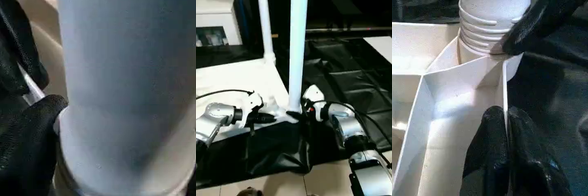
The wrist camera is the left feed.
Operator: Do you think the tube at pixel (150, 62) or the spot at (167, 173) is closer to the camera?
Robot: the tube at pixel (150, 62)
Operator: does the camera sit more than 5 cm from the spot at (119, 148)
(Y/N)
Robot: Y
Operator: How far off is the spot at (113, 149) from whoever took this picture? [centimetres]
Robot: 6.5 cm
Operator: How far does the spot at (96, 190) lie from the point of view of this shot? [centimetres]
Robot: 7.7 cm
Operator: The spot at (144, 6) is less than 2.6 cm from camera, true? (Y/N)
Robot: N
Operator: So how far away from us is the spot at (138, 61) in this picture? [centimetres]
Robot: 4.6 cm
